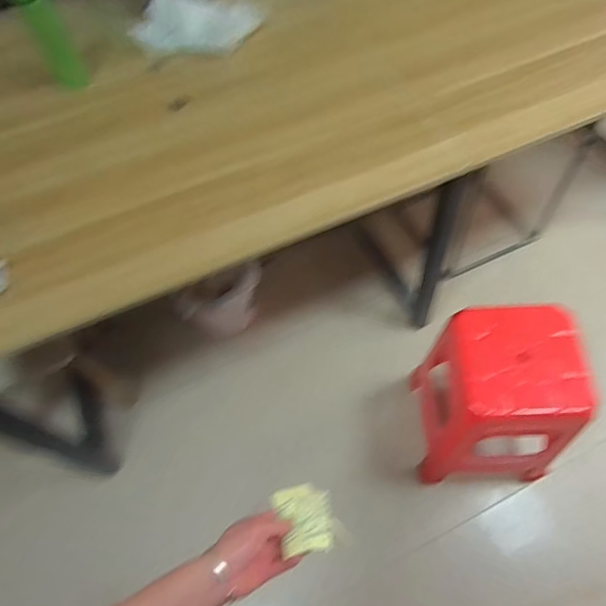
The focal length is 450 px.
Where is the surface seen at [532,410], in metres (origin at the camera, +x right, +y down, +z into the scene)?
(0.486, 0.228, 0.894)

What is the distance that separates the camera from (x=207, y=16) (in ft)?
4.30

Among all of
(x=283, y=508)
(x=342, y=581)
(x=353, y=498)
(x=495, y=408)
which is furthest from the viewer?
(x=353, y=498)

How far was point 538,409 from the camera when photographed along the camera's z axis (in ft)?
2.92

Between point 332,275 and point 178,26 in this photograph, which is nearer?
point 178,26

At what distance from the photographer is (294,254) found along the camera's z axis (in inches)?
67.63

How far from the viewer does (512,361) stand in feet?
3.11

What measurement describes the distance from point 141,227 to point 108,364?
62.4cm

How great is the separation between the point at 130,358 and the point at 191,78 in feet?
2.71

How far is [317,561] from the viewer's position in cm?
121.5

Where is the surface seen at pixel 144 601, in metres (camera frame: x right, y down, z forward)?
(-0.149, 0.285, 0.413)

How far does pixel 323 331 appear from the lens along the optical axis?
175.3 centimetres

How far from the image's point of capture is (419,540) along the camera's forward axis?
123.0 centimetres

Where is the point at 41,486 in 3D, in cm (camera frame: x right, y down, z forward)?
(-75.8, 54.1, 132.1)

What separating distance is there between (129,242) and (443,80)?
82.5 centimetres

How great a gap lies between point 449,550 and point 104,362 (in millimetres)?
1197

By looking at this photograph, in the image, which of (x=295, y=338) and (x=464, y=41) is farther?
(x=295, y=338)

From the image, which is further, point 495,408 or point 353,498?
point 353,498

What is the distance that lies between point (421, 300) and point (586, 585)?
3.178 ft

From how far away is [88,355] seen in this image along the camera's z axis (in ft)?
4.53

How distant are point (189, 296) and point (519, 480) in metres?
1.15

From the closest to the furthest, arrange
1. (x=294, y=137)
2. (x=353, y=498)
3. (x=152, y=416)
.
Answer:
1. (x=294, y=137)
2. (x=353, y=498)
3. (x=152, y=416)

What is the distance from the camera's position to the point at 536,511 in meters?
1.26
